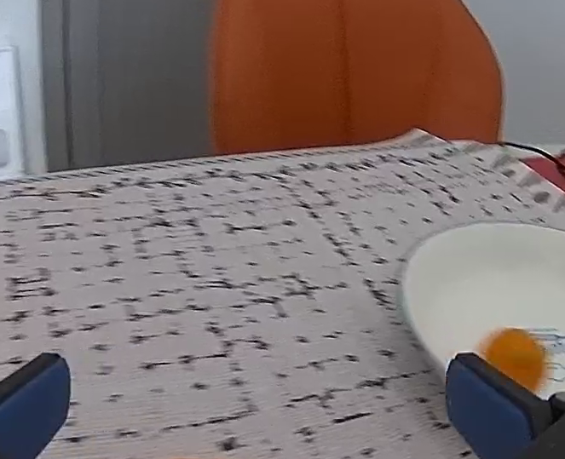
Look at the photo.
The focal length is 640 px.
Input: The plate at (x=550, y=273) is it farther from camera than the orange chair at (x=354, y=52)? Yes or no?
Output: No
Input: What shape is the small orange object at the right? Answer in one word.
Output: Round
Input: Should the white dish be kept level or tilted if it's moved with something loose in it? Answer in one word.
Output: Level
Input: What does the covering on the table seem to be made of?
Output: It seems to be made of woven fabric.
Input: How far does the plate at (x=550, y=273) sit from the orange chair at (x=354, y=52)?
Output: Roughly 55.1 centimeters in a straight line.
